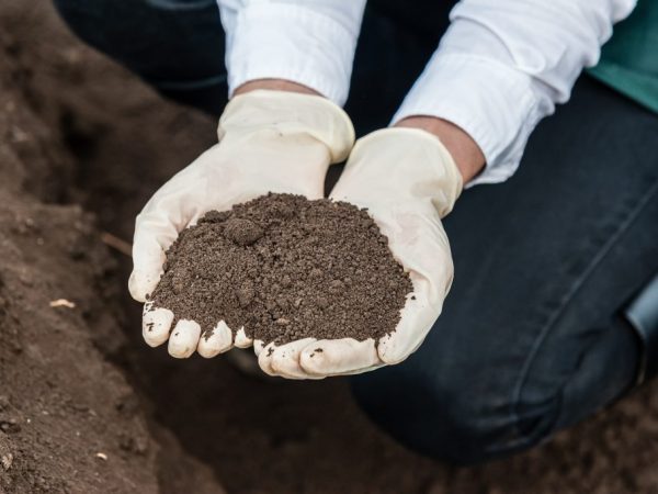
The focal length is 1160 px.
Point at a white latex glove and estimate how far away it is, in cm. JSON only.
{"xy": [229, 180], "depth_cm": 75.9}
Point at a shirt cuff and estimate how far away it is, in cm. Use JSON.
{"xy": [479, 107], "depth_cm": 77.1}
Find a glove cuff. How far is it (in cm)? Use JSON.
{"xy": [291, 119], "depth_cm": 78.3}
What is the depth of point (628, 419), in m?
0.998
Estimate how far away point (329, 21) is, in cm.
81.7
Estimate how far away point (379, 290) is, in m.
0.705
